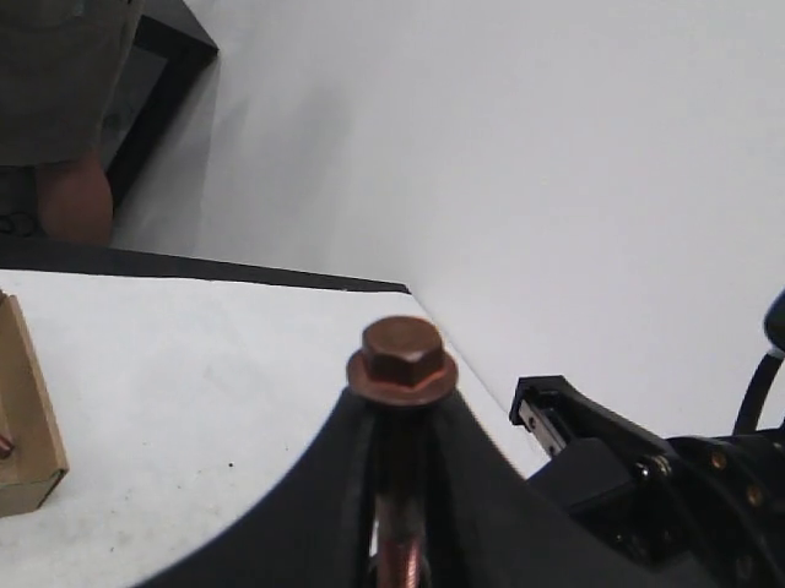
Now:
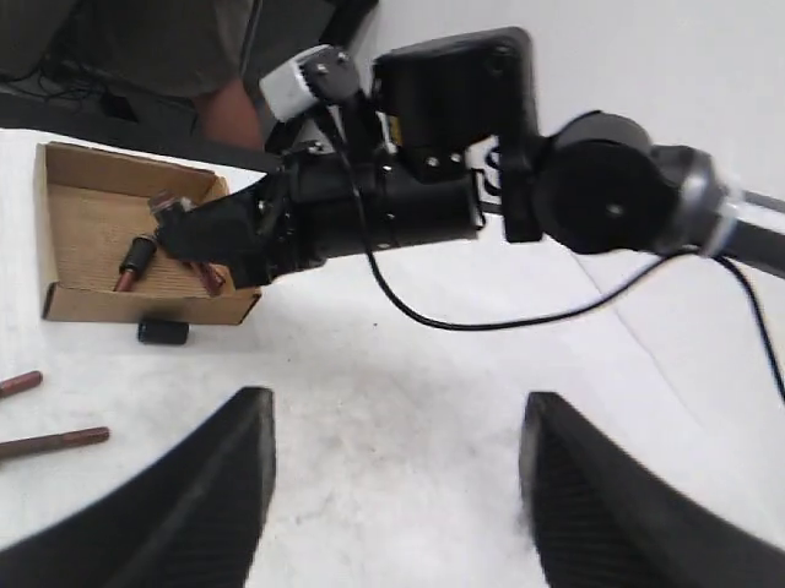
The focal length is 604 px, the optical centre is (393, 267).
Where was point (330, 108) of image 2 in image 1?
moved
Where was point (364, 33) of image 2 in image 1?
[199, 95]
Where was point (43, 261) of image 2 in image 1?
out of view
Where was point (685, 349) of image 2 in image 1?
hidden
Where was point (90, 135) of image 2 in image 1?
out of view
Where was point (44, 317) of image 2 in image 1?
out of view
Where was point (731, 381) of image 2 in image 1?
hidden
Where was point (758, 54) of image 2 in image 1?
[606, 135]
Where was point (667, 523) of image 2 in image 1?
on the gripper
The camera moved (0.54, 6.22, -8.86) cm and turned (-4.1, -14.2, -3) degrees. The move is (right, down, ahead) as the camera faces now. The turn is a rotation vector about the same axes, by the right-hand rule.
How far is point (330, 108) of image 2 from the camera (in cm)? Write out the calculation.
In image 1: it moved, so can't triangulate
Depth: about 32.7 cm
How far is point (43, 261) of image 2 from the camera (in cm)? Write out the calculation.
In image 1: out of view, so can't triangulate
Depth: about 42.8 cm
